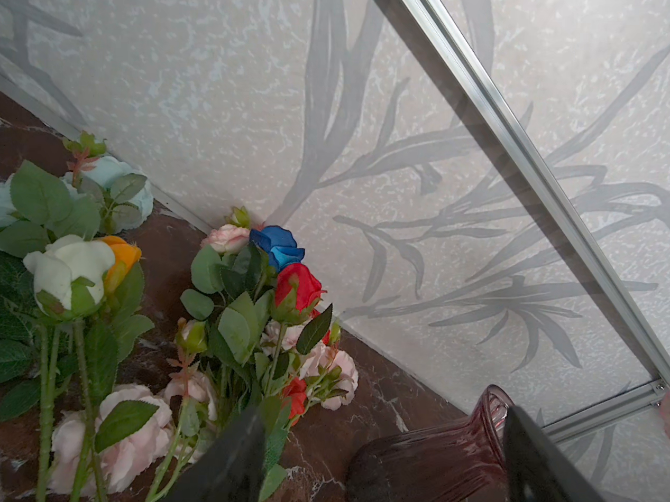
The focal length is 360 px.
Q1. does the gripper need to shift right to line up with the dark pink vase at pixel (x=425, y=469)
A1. Yep

